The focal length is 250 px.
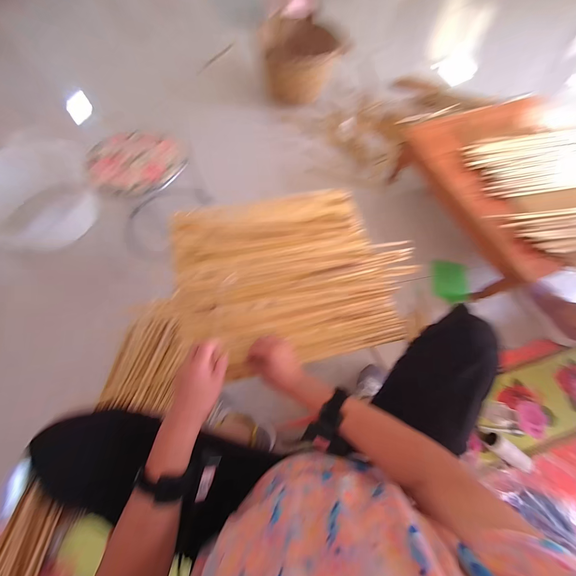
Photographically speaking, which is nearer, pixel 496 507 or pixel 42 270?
pixel 496 507

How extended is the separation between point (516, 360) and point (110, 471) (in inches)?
50.13

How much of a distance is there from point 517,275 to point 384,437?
734mm

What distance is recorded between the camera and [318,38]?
4.480 ft

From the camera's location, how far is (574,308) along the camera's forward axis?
0.812 meters

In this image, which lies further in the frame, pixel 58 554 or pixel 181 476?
pixel 58 554

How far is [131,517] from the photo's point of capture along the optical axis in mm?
311

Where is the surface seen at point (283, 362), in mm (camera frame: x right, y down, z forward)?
(-7, 135, 443)

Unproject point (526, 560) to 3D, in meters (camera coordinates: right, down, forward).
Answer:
(0.184, 0.210, 0.189)

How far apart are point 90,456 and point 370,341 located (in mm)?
635

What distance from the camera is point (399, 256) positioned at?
1.991 feet

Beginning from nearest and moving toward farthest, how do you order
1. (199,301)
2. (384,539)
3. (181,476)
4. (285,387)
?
(384,539) < (181,476) < (285,387) < (199,301)

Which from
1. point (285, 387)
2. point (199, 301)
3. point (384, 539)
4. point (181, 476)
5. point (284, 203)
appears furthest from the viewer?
point (284, 203)

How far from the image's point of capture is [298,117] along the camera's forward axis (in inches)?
53.28

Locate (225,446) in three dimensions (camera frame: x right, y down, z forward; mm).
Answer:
(-142, 363, 562)

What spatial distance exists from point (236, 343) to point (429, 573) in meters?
0.412

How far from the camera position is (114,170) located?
2.383ft

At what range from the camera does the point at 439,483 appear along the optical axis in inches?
11.84

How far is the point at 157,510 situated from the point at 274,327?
327mm

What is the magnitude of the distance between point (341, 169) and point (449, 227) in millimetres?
537

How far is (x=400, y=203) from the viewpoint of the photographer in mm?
1080

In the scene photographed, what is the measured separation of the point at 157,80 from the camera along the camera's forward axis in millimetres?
1390

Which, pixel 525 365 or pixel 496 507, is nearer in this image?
pixel 496 507
